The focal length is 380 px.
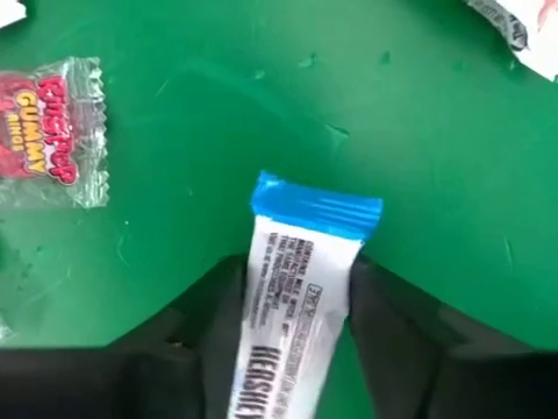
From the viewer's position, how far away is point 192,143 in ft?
0.322

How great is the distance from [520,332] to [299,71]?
98 mm

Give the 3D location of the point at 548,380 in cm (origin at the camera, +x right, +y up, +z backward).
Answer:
(3.1, -1.9, -4.4)

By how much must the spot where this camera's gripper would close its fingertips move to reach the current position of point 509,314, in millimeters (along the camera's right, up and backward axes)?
(62, -12, -2)

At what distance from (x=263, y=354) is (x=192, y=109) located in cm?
6.6

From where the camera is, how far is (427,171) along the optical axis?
4.00 inches

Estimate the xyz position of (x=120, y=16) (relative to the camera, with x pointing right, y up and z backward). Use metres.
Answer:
(-0.039, 0.047, -0.090)

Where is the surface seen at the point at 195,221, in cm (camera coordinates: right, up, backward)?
(-2.3, -0.3, -10.3)

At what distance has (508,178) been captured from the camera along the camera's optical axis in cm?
10.3

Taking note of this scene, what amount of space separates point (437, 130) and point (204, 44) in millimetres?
63

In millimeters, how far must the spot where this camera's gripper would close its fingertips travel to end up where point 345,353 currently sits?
29

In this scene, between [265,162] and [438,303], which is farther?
[265,162]

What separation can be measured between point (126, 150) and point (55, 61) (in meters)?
0.028

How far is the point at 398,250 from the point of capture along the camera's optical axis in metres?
0.107

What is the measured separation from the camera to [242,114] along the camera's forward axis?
0.318 ft

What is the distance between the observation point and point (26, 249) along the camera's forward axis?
103 mm

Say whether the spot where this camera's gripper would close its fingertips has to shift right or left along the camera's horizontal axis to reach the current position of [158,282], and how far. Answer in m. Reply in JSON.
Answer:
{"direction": "left", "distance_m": 0.039}

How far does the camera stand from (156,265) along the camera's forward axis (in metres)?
0.105

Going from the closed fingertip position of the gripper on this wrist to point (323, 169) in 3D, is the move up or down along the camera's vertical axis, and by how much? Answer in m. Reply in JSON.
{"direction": "up", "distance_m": 0.029}

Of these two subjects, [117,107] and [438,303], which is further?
[117,107]

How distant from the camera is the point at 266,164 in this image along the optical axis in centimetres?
10.0

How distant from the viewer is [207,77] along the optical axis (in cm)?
9.4

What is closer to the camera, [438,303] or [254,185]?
[438,303]

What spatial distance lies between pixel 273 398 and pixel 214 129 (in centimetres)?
7.5
